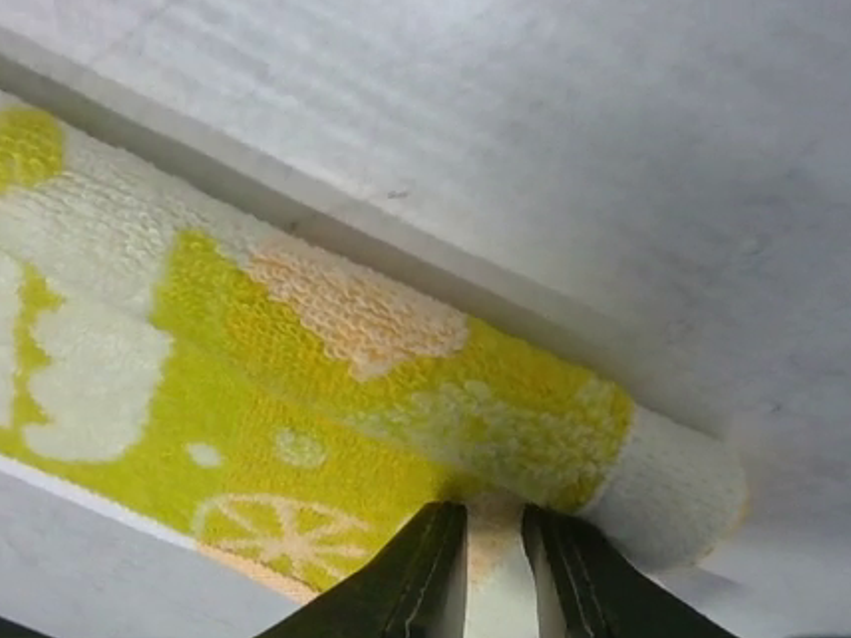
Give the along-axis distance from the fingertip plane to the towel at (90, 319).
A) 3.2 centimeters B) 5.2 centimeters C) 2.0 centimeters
C
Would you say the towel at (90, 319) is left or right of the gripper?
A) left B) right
A
